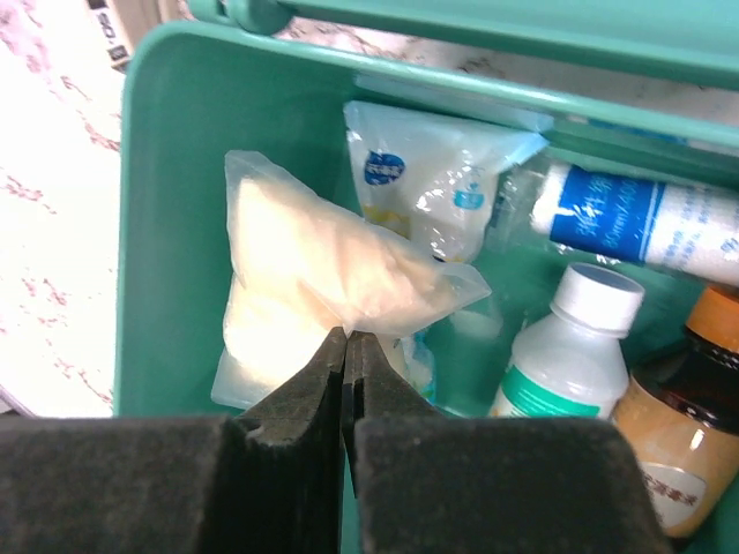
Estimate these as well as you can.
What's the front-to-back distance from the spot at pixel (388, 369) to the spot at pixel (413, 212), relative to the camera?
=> 9 centimeters.
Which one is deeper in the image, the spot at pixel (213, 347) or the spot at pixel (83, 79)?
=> The spot at pixel (83, 79).
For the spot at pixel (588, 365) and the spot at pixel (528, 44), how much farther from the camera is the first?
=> 8 centimeters.
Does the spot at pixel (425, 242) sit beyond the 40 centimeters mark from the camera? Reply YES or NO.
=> NO.
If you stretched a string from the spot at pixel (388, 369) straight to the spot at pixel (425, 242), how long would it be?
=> 10 centimeters.
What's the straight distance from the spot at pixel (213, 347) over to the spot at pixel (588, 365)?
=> 15 centimeters.
